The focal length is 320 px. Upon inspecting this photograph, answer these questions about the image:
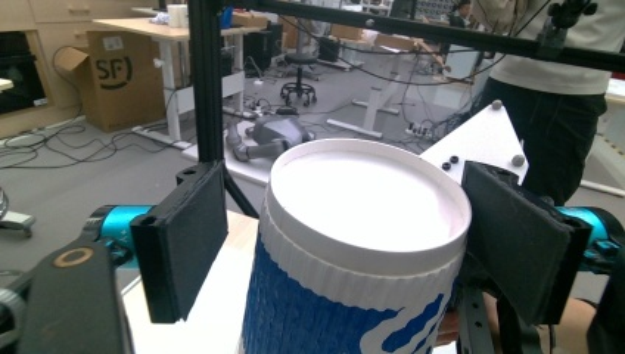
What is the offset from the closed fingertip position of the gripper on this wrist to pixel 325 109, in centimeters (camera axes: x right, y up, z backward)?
(11.1, 66.1, -302.2)

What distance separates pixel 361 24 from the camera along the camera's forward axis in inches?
35.57

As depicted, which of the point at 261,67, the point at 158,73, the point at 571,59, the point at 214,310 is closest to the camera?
the point at 214,310

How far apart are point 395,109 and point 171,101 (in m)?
2.175

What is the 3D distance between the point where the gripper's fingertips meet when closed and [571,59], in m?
0.915

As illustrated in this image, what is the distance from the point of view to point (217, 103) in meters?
1.216

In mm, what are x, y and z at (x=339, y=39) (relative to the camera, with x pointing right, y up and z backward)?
(202, 1028, -2384)

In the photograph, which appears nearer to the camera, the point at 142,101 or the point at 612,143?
the point at 142,101

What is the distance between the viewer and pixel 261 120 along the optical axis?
208.9 centimetres

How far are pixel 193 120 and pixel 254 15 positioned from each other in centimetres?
90.8

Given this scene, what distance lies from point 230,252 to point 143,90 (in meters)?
2.187

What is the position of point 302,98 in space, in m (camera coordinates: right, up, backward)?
(-0.102, 0.815, -3.322)

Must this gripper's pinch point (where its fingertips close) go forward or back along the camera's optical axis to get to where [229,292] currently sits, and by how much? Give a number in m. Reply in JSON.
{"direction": "forward", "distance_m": 0.380}

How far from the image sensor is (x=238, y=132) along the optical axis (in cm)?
225.6

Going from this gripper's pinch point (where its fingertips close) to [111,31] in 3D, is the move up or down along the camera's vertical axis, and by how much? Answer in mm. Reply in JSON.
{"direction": "up", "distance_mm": 926}

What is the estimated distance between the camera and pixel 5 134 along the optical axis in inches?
79.64

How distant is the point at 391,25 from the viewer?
879mm

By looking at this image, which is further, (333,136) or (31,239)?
(333,136)

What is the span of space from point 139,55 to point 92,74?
0.322 metres

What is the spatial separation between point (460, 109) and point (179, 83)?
236.4cm

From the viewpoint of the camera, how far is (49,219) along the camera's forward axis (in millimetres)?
1458

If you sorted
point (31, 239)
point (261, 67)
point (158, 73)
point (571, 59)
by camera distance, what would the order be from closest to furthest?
point (571, 59) → point (31, 239) → point (158, 73) → point (261, 67)

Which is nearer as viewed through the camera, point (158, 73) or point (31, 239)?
point (31, 239)

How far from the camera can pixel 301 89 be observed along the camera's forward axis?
3.221 metres

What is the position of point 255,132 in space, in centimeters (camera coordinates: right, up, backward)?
(-37.2, 29.2, -209.1)

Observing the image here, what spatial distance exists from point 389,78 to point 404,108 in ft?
2.132

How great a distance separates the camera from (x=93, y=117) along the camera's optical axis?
2267 millimetres
